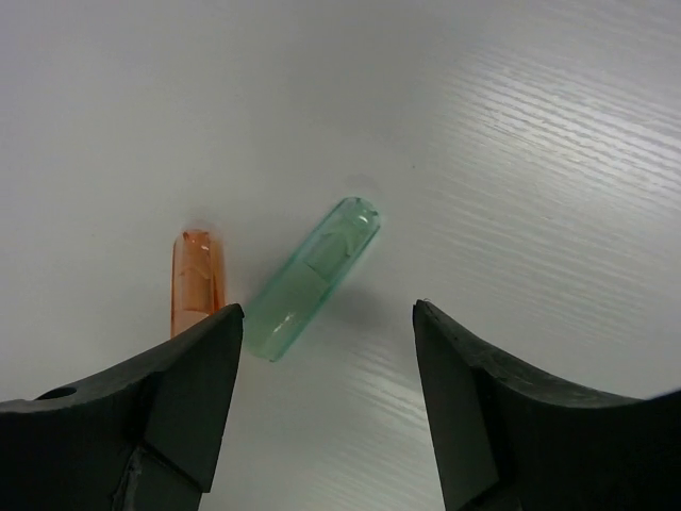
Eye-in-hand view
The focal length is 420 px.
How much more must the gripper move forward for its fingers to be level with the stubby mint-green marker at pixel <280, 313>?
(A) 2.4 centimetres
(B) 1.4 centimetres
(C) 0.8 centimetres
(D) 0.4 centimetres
(A) 2.4 centimetres
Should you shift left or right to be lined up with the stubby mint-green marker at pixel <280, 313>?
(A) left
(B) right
(A) left
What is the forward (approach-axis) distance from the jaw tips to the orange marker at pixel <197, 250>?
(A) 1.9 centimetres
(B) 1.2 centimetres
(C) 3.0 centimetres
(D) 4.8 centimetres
(D) 4.8 centimetres
